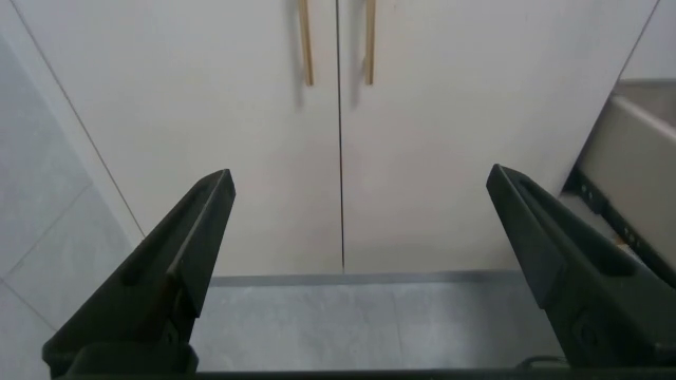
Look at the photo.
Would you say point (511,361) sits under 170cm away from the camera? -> yes
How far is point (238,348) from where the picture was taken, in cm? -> 76.7cm
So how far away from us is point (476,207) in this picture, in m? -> 0.668m
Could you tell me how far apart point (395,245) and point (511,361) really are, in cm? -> 35.8cm
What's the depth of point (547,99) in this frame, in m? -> 0.520m
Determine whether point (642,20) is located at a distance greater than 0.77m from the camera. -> no
